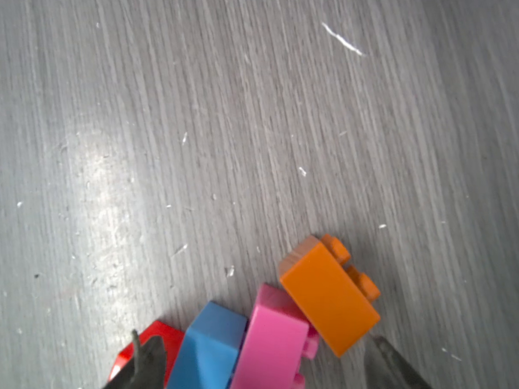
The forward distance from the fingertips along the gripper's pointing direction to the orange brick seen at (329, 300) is 0.008 m.
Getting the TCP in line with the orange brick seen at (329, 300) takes 0.017 m right and 0.011 m up.
